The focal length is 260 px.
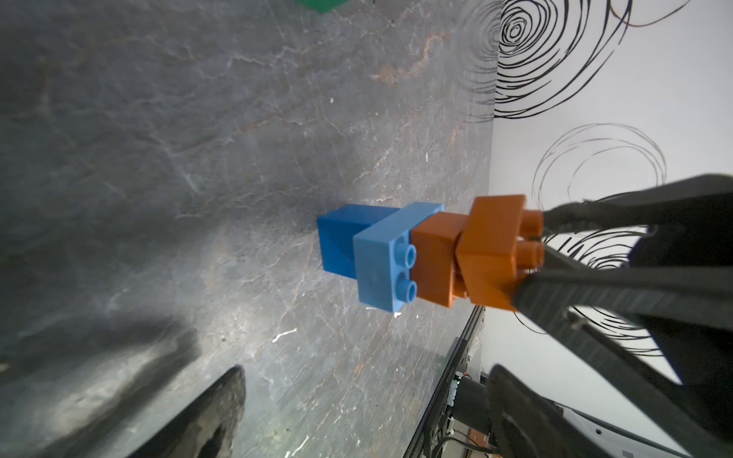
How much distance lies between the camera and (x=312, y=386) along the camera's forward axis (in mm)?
159

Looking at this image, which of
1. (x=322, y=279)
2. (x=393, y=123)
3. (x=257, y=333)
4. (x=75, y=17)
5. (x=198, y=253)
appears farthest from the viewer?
(x=393, y=123)

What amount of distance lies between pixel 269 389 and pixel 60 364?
0.270ft

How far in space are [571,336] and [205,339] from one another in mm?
135

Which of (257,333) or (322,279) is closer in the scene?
(257,333)

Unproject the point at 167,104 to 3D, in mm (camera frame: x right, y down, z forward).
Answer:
(-65, -40, 85)

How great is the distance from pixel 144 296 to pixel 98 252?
0.061 feet

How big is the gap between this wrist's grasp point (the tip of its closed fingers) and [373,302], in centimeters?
2.9

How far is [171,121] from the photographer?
8.6 centimetres

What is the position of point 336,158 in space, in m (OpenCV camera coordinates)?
(-0.016, -0.041, 0.154)

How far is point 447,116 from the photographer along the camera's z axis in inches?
11.73

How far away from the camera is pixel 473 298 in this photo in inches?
4.15

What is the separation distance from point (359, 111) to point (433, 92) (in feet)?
0.435

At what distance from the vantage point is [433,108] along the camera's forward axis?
263mm

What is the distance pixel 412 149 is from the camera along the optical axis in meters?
0.235

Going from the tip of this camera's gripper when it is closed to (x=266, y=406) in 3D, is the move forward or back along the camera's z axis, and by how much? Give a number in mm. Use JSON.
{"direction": "forward", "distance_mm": 36}

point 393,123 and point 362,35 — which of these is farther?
point 393,123

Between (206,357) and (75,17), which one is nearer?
(75,17)

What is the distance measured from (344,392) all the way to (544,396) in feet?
2.395

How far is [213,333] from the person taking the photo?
10.6 centimetres

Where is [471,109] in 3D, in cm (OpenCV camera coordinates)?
(15.8, -16.8, 37.5)

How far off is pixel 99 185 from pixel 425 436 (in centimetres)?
42.4

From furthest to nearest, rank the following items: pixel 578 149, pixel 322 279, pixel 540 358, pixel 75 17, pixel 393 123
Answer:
pixel 540 358, pixel 578 149, pixel 393 123, pixel 322 279, pixel 75 17

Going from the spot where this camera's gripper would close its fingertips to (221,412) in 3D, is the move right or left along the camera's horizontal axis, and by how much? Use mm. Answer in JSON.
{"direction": "left", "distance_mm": 44}

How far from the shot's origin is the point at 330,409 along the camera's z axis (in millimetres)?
177

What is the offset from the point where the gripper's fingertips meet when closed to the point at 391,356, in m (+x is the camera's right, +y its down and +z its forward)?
(0.026, 0.063, 0.153)

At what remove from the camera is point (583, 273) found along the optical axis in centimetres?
8.2
